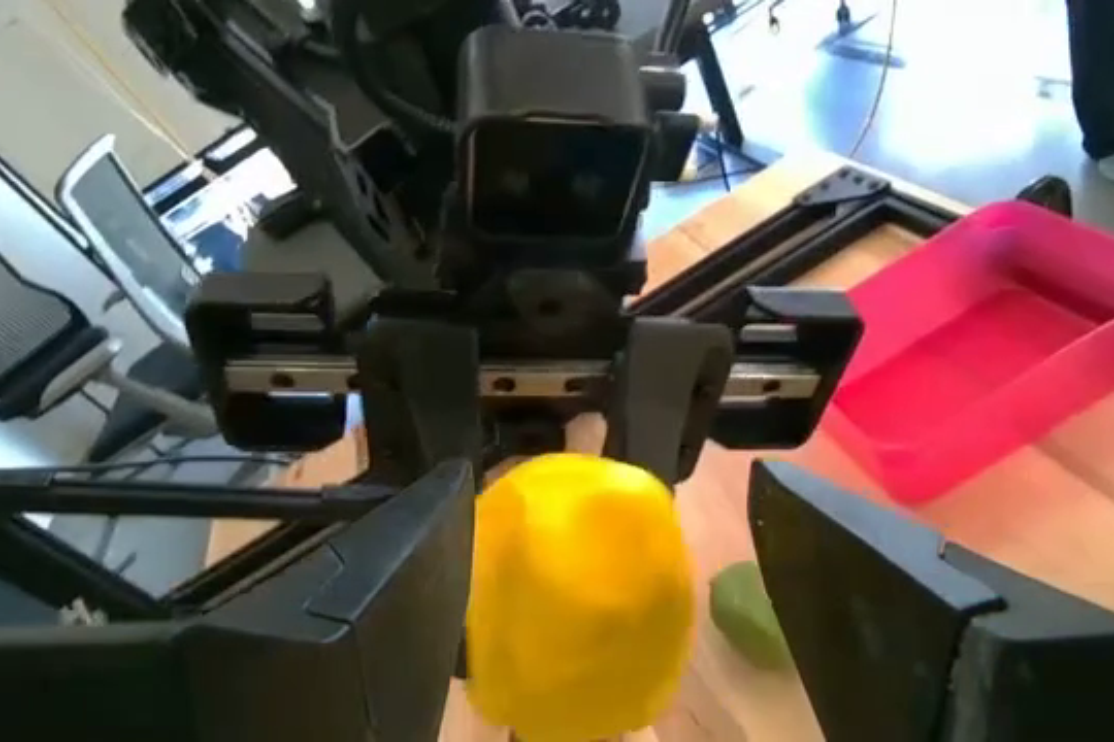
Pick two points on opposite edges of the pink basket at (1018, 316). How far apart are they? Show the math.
Real size ≈ 14.1 cm
Opposite edges: (937, 236), (1052, 425)
Size in pixels = √((1052 - 937)² + (425 - 236)²) = 221 px
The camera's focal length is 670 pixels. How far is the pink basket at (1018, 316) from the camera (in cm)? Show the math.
Depth = focal length × real size / size in pixels = 670 × 14.1 / 221 = 42.7 cm
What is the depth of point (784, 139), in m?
2.61
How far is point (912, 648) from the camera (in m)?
0.07
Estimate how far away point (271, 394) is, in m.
0.19
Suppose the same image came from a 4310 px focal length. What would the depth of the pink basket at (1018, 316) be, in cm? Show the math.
Depth = focal length × real size / size in pixels = 4310 × 14.1 / 221 = 275.0 cm
